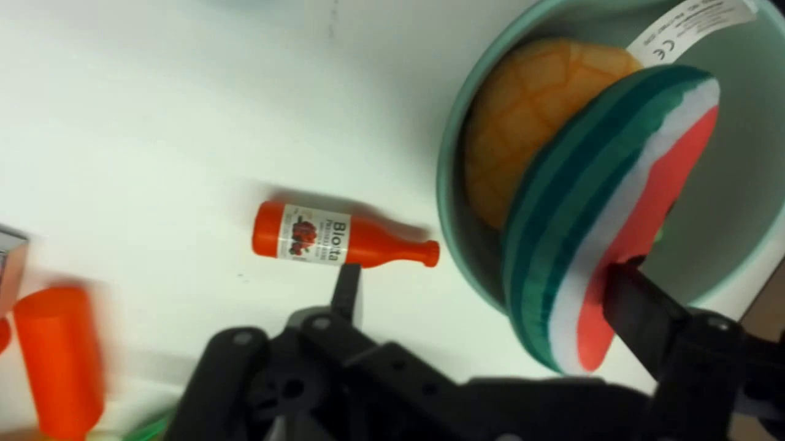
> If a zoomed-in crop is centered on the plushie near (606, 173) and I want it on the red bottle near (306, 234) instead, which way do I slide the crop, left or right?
left
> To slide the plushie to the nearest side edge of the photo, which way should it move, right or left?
right
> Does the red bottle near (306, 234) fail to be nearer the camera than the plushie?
yes
